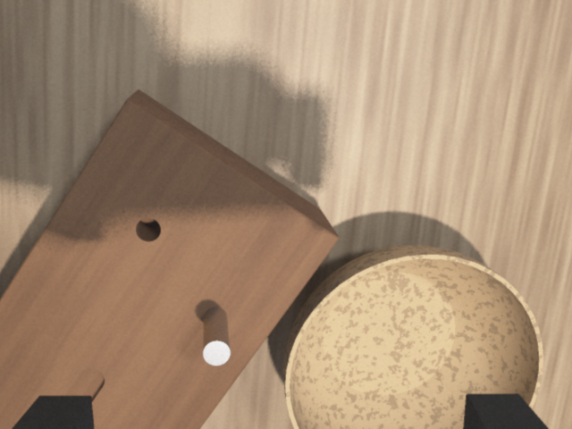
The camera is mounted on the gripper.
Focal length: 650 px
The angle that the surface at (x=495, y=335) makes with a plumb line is 34°.
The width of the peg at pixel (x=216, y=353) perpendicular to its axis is 0.8 cm.
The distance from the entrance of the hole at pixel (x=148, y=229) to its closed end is 1.6 cm.
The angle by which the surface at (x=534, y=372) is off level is 87°.
